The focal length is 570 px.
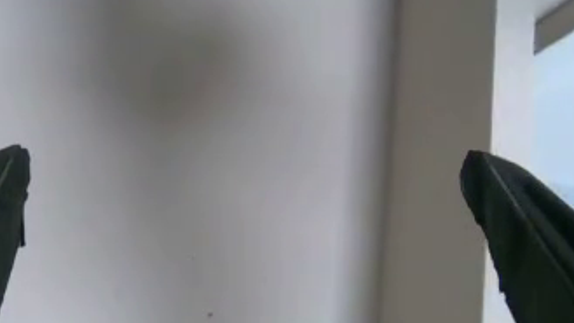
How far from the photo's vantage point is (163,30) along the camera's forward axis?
14.88 inches

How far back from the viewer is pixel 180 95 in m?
0.373

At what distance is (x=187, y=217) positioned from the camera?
362mm

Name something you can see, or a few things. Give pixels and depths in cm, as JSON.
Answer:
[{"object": "drawer", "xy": [173, 131], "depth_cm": 36.9}]

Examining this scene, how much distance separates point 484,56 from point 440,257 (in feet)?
0.329

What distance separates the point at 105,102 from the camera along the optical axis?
0.366m

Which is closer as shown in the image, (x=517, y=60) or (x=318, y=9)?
(x=517, y=60)

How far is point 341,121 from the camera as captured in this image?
14.98 inches

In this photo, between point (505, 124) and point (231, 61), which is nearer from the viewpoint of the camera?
point (505, 124)

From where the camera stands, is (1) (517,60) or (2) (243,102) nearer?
(1) (517,60)

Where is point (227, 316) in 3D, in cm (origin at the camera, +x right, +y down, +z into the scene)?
(-3.8, 9.9, 35.6)

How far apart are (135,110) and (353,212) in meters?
0.157

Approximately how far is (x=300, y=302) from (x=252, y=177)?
0.086m

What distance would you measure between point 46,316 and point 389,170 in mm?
238

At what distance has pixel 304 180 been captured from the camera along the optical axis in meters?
0.374

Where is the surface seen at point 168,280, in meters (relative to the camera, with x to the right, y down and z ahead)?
(-0.076, 0.076, 0.355)

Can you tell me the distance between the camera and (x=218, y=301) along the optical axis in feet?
1.171

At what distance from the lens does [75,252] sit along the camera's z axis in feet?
1.146
